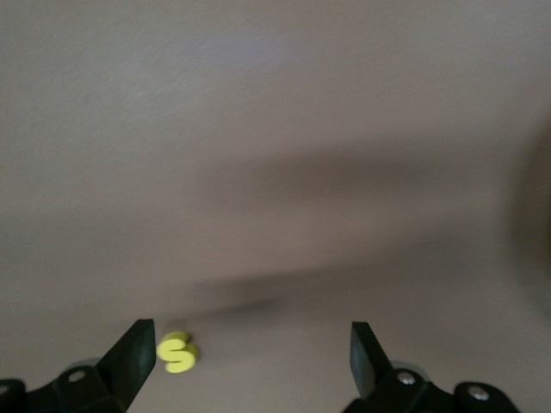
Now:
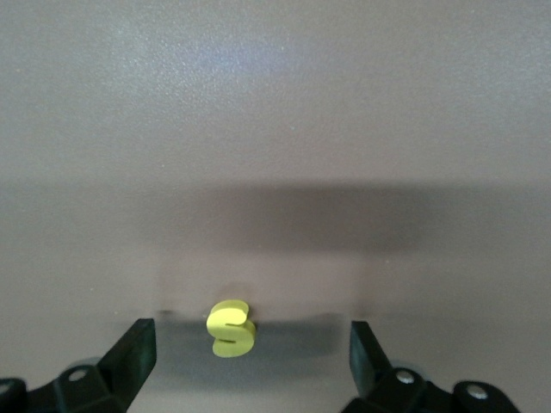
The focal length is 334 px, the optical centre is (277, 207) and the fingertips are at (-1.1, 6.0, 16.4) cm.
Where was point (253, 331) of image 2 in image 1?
[193, 351]
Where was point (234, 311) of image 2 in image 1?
[175, 341]
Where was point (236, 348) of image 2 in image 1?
[181, 366]
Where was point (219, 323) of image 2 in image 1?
[166, 350]
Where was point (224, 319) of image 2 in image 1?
[169, 347]
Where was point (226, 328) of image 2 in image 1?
[172, 352]
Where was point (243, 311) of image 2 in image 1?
[182, 340]
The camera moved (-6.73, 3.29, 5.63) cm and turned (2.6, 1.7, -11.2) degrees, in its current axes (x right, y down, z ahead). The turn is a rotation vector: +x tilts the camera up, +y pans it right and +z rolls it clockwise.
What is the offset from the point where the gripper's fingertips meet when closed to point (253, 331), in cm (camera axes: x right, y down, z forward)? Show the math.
Same point in image 1: (193, 351)
Lens distortion: small
Without the rotation = (193, 351) rotated by (-2.6, -1.7, 11.2) degrees = (152, 350)
Disparity in x = 152 − 253 = -101 px
Pixels from centre = 152 − 277 = -125 px
Depth = (focal length × move right − pixels from centre × move ahead) ÷ disparity = (334 × (-6.73) − (-125) × 5.63) ÷ (-101) = (-2247.82 − (-703.75)) ÷ (-101) = -1544.07 ÷ (-101) = 15.3 cm
Right of the camera = (x − centre x) × depth ÷ focal length = (253 − 277) × 15.3 ÷ 334 = -1.1 cm
Down from the camera = (y − centre y) × depth ÷ focal length = (331 − 207) × 15.3 ÷ 334 = 5.7 cm
From the fingertips = (right, down, depth) − fingertips = (-1.1, 5.7, 15.3) − (-1.1, 6.0, 16.4) = (0.0, -0.3, -1.1) cm
Would the fingertips close on that exact spot? yes
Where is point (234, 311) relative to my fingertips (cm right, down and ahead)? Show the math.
Same point in image 1: (175, 341)
Lens distortion: small
Without the rotation = (175, 341) rotated by (-2.6, -1.7, 11.2) degrees = (136, 336)
Disparity in x = 136 − 234 = -98 px
Pixels from centre = 136 − 277 = -141 px
Depth = (focal length × move right − pixels from centre × move ahead) ÷ disparity = (334 × (-6.73) − (-141) × 5.63) ÷ (-98) = (-2247.82 − (-793.83)) ÷ (-98) = -1453.99 ÷ (-98) = 14.8 cm
Right of the camera = (x − centre x) × depth ÷ focal length = (234 − 277) × 14.8 ÷ 334 = -1.9 cm
Down from the camera = (y − centre y) × depth ÷ focal length = (311 − 207) × 14.8 ÷ 334 = 4.6 cm
From the fingertips = (right, down, depth) − fingertips = (-1.9, 4.6, 14.8) − (-1.1, 6.0, 16.4) = (-0.8, -1.4, -1.6) cm
Would the fingertips close on that exact spot? maybe
